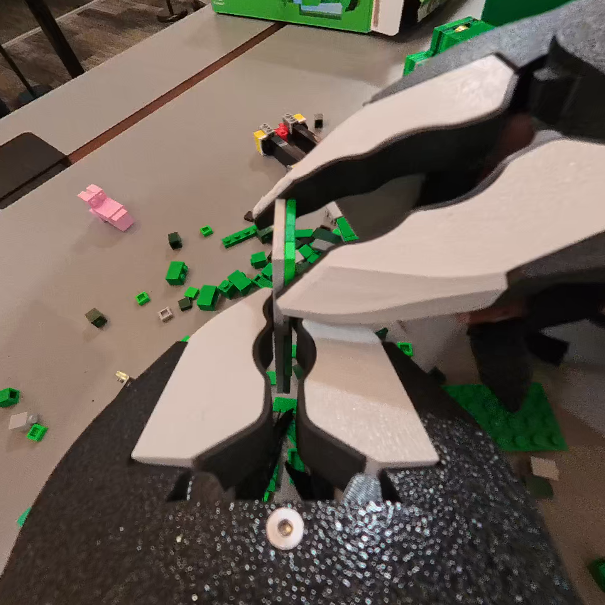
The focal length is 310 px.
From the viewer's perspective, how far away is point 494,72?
4.09 inches

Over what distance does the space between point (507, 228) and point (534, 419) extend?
0.128 m

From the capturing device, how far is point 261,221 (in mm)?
114

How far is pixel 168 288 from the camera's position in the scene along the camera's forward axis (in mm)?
221

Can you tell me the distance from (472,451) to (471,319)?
0.193 feet

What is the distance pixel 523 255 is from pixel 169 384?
88mm

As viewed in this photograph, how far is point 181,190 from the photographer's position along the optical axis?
0.909 ft

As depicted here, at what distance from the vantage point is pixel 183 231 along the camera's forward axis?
0.250 metres

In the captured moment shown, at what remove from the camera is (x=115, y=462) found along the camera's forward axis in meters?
0.059

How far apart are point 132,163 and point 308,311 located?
1.016 ft

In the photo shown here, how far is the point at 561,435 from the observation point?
0.509 feet

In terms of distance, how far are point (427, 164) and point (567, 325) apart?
148mm

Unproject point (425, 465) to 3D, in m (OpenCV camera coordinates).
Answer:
(0.024, 0.033, 0.064)

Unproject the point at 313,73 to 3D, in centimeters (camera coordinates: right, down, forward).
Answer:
(1.0, -26.1, 36.5)

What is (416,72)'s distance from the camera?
11.3 cm

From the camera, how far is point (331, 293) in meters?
0.085

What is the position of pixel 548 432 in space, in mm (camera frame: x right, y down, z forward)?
(117, 62, 156)

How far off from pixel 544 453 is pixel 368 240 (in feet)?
0.496
